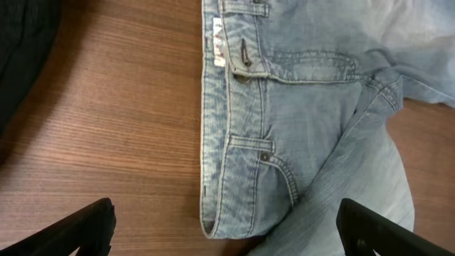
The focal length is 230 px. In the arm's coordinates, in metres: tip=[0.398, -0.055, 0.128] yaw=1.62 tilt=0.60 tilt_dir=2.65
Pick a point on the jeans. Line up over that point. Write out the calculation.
Jeans: pixel (328, 59)
Where the gripper would land: (180, 168)
Gap right in the image: about 0.165 m
Gap up in the image: about 0.124 m
Image right, in the arm's axes = (cos(yaw), sin(yaw)) = (cos(1.62), sin(1.62)) = (-0.049, 0.999)
Image up, in the arm's axes = (-sin(yaw), cos(yaw)) = (-0.999, -0.049)
Move = gap right * image right + gap up * image up = 0.165 * (-0.049, 0.999) + 0.124 * (-0.999, -0.049) = (-0.132, 0.159) m
Goal = tip + move = (0.398, -0.055) + (-0.132, 0.159) = (0.266, 0.104) m
Distance to move = sqrt((-0.132)^2 + 0.159^2) = 0.207 m
Lined up before the move (within 0.02 m)? 0.207 >= 0.02, so no
